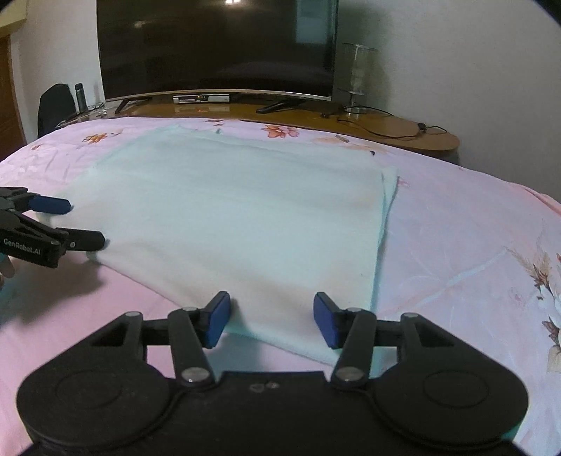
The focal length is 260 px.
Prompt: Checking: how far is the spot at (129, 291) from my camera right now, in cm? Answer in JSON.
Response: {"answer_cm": 16.2}

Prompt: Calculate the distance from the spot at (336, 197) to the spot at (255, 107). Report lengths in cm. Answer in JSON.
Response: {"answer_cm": 76.3}

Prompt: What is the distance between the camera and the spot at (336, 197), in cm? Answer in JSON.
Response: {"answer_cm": 25.7}

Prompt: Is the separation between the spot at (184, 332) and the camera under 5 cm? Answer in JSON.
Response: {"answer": false}

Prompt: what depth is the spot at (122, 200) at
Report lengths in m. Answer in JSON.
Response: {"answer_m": 0.246}

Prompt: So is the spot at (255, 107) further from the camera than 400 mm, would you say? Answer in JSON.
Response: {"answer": true}

